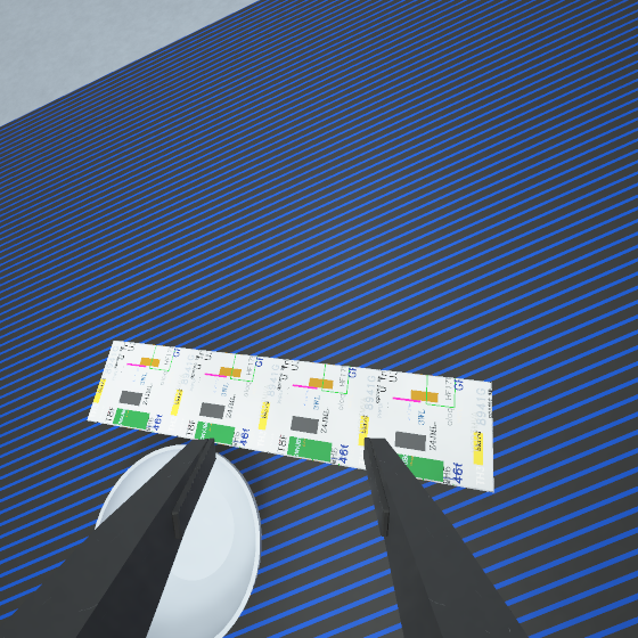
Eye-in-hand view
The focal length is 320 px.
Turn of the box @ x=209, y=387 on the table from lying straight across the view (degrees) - 8 deg
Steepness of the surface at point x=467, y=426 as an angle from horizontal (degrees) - 0 deg
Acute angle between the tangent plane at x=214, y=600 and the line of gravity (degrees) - 56 deg
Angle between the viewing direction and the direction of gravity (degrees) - 21 deg
